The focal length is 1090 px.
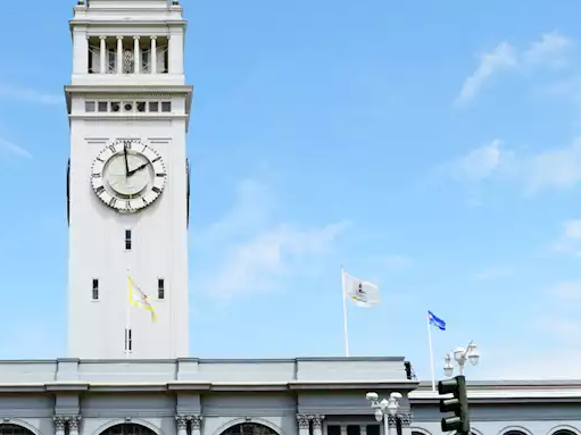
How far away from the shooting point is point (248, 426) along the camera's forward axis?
67.1 meters

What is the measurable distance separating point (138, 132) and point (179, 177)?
4.50 metres

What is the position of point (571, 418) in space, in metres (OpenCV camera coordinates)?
(19.12, 13.92, 77.49)

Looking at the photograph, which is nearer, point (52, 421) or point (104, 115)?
point (52, 421)

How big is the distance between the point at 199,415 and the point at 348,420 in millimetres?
9234

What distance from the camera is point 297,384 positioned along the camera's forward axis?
66.6 meters

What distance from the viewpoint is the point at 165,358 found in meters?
68.4

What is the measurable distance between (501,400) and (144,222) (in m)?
27.4

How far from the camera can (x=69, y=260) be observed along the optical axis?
73.5 metres

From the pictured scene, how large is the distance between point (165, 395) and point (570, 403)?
2903cm

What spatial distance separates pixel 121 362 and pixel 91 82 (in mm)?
21241

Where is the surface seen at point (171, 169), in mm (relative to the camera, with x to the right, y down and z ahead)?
(-8366, -3327, 75750)

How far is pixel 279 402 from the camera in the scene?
67.4 m

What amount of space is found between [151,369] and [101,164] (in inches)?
636

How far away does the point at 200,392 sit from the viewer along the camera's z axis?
66028 millimetres

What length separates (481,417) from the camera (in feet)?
251

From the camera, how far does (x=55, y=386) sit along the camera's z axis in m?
64.2

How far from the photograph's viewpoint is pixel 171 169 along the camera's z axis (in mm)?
75750

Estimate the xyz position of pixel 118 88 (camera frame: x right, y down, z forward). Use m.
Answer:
(-12.17, -9.18, 76.56)
